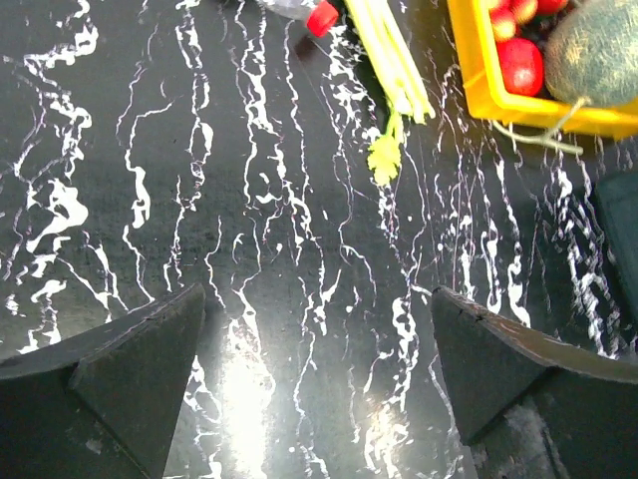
What's the depth of point (31,90) in this frame? [mm] Tell me briefly.
Answer:
The distance between the lens and point (31,90) is 306 millimetres.
Depth of point (283,213) from the viewer? [mm] Tell me briefly.
Answer:
The camera is separated from point (283,213) by 370 millimetres.
Looking at this photo, what's the depth of point (622,252)? [mm] Tell me briefly.
Answer:
In camera coordinates, point (622,252) has a depth of 543 millimetres.
Between point (574,101) and point (153,279), which is at greater depth? Tell me briefly.
Answer:
For point (574,101) versus point (153,279), the deeper object is point (574,101).
Quick one: depth of point (324,225)? [mm] Answer in a sentence.
Answer:
Seen from the camera, point (324,225) lies at a depth of 385 millimetres.
Estimate the distance from the camera to point (83,278). [mm] Tell me briefly.
Answer:
Looking through the camera, point (83,278) is about 294 millimetres away.
